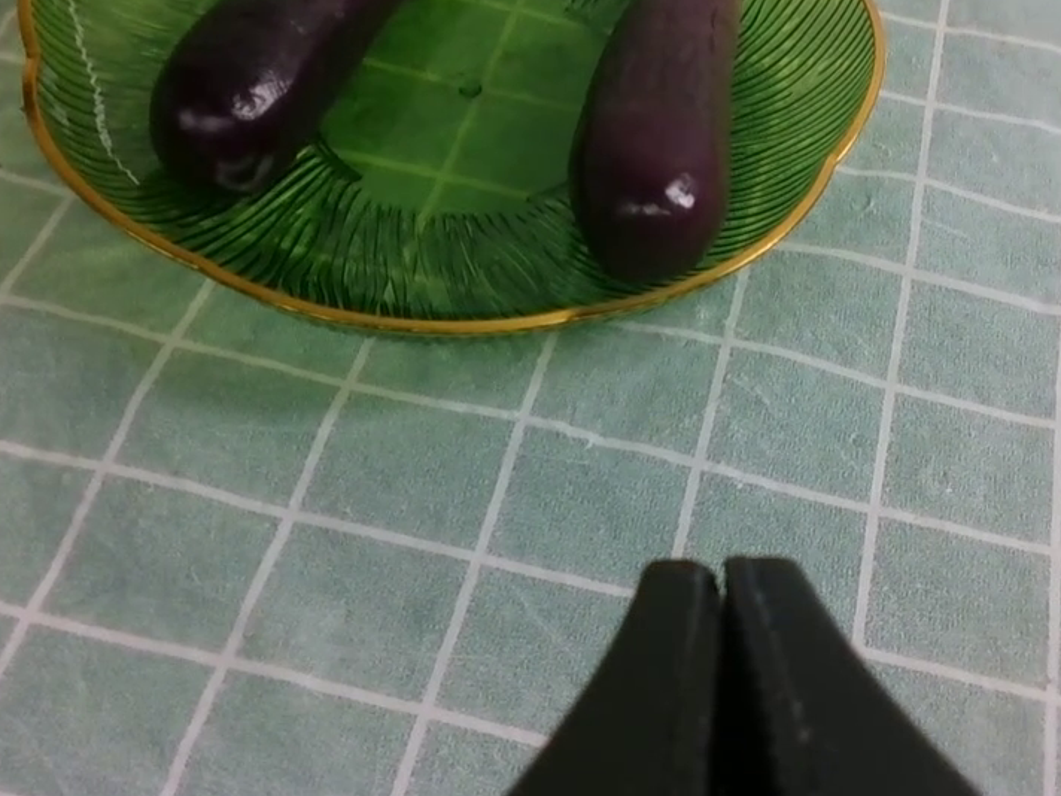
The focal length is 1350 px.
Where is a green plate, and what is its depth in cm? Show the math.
Position in the image: (413, 237)
Edges: (25, 82), (876, 13)
Span in pixels = √((876 − 25)² + (82 − 13)²) = 854 px
True span ≈ 24.6 cm
Depth = focal length × true span / span in pixels = 1350 × 24.6 / 854 = 38.9 cm
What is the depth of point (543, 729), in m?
0.309
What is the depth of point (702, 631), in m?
0.099
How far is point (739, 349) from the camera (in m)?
0.379
